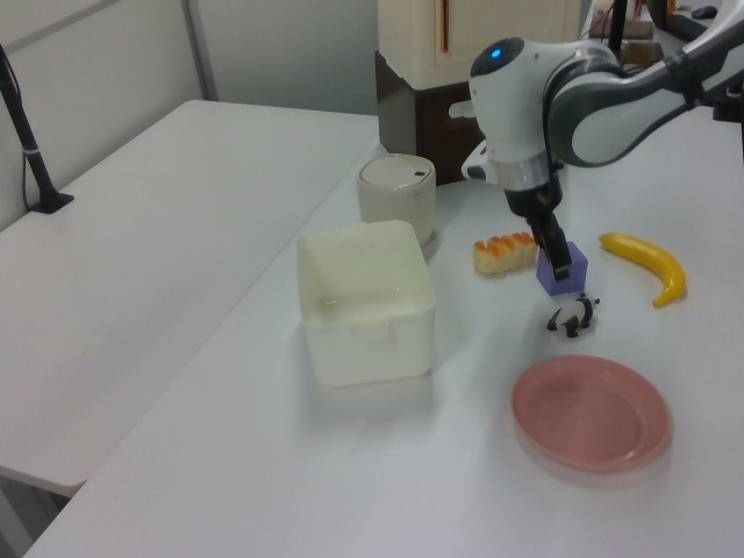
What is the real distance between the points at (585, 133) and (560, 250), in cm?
22.6
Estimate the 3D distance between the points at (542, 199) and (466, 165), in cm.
11.2
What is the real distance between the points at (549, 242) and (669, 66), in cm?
28.0
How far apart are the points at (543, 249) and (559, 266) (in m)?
0.04
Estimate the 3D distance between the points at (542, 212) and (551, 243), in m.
0.04
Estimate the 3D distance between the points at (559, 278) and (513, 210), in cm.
12.2
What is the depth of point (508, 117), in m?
0.85
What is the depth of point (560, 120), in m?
0.78
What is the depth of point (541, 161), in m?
0.90
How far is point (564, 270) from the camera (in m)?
1.00
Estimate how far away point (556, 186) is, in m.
0.95
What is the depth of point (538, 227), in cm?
97.6
